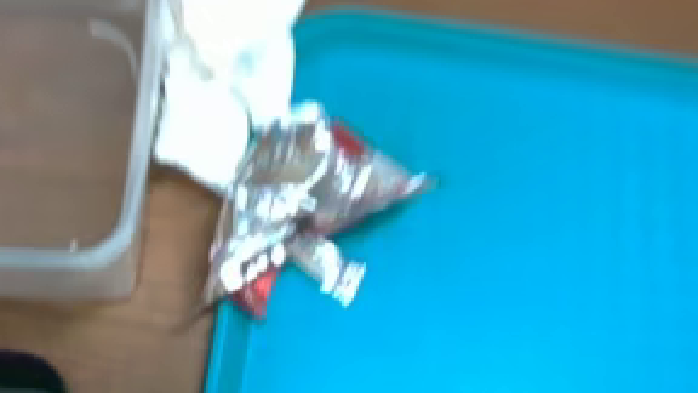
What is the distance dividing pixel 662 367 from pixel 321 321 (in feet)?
0.561

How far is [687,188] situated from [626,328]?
0.090 metres

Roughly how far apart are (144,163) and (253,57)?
110 mm

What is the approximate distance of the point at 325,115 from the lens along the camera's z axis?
1.360ft

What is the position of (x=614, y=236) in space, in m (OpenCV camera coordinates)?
(0.137, 0.021, 0.417)

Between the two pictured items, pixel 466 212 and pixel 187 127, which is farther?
pixel 466 212

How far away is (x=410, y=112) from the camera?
16.92 inches

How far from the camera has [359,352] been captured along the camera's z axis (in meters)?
0.377

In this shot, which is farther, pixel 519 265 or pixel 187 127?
pixel 519 265

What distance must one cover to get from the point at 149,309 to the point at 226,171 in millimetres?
77

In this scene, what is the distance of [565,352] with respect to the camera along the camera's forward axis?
390 millimetres

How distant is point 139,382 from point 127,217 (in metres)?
0.108

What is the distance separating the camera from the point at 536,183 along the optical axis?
42.3 cm

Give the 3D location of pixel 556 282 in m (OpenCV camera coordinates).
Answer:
(0.104, 0.044, 0.403)

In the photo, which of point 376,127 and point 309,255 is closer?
point 309,255

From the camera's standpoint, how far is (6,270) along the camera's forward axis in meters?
0.295

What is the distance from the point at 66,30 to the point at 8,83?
0.043m

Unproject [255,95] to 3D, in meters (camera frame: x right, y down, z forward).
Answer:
(-0.047, -0.050, 0.396)

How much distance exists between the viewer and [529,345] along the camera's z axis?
38.8cm

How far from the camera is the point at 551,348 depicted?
1.279 ft

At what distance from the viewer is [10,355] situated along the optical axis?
34.3cm
